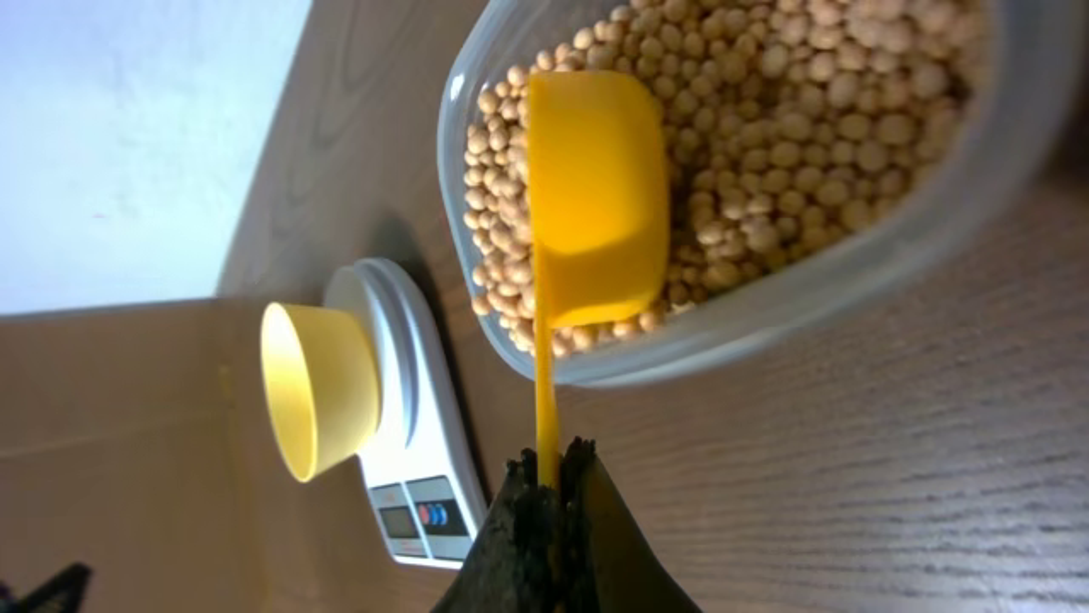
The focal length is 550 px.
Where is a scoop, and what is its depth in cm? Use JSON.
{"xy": [599, 186], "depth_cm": 12.8}
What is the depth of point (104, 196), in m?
0.671
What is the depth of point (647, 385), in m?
0.230
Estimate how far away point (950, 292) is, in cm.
14.5
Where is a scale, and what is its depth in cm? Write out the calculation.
Position in the image: (421, 482)
Endpoints: (359, 262), (445, 567)
Apparent size = √((445 - 359)² + (567 - 262)²) = 317 px
Physical size ≈ 21.1 cm
Distance = focal length × physical size / apparent size = 550 × 21.1 / 317 = 36.6 cm
